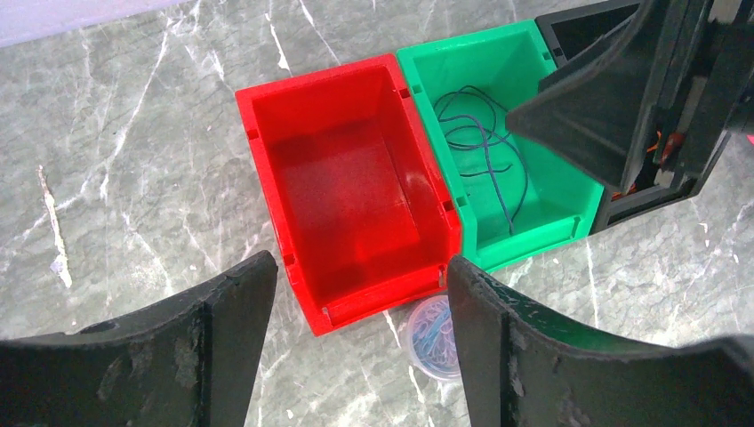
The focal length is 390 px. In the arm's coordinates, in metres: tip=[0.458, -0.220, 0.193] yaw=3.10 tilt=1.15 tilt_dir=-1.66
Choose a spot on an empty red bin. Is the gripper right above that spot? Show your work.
Empty red bin: pixel (270, 178)
Where the gripper would land: (344, 291)
Error right in the image ≈ -0.054 m
Error up in the image ≈ 0.068 m
Image right, in the arm's axes = (cos(yaw), sin(yaw)) = (cos(3.10), sin(3.10)) = (-0.999, 0.042)
Image up, in the arm's axes = (-sin(yaw), cos(yaw)) = (-0.042, -0.999)
Move = error right · image right + error up · image up = -0.054 · (-0.999, 0.042) + 0.068 · (-0.042, -0.999) = (0.051, -0.070) m
Target = tip + move = (0.458, -0.220) + (0.051, -0.070) = (0.509, -0.290) m
Length of the move = √(0.051² + (-0.070)²) = 0.087 m
Lined up (within 0.02 m)? 0.087 ≥ 0.02, so no
